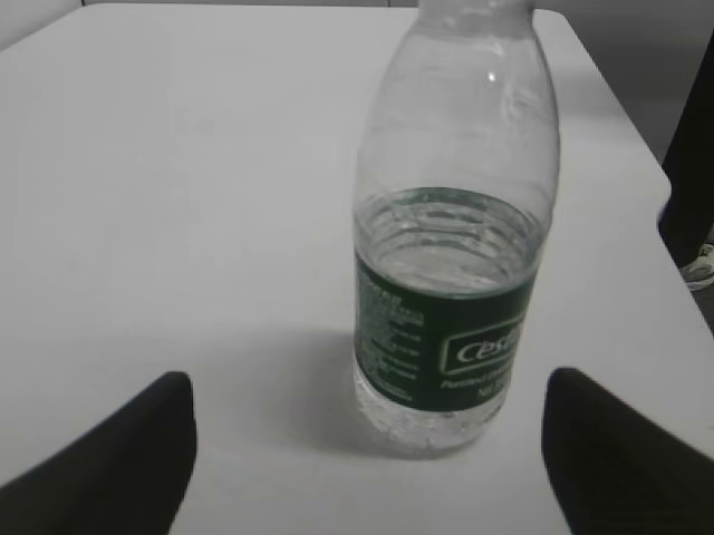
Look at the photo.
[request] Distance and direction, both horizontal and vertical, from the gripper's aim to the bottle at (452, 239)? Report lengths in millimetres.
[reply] Right by 23 mm, up by 26 mm
